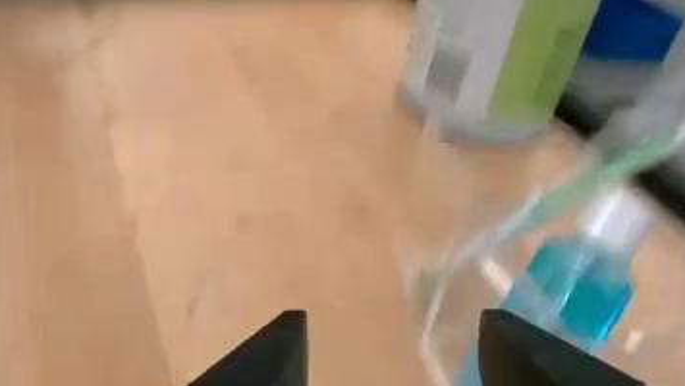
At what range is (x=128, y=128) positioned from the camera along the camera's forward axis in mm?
360

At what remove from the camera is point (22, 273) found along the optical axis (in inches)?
10.28

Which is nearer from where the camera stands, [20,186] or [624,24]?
[20,186]

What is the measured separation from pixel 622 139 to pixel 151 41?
34.1 centimetres

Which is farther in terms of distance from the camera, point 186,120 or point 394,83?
point 394,83

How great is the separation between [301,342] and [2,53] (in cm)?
40.3

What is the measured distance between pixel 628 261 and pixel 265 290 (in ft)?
0.482

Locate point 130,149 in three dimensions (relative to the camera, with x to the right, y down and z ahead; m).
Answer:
(-0.118, -0.024, 0.345)

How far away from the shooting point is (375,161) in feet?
1.224

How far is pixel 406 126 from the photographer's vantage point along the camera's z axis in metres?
0.410

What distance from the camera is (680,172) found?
1.235ft

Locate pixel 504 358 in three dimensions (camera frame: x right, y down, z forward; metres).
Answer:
(0.024, 0.025, 0.092)

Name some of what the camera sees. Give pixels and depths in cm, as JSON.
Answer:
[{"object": "blue bottle", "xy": [620, 280], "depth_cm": 21.3}]

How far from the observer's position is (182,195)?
31.9 centimetres

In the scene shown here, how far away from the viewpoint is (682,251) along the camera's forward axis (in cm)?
34.5

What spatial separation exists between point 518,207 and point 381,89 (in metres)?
0.142

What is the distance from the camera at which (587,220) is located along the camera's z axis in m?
0.220

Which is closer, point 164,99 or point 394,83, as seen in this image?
point 164,99
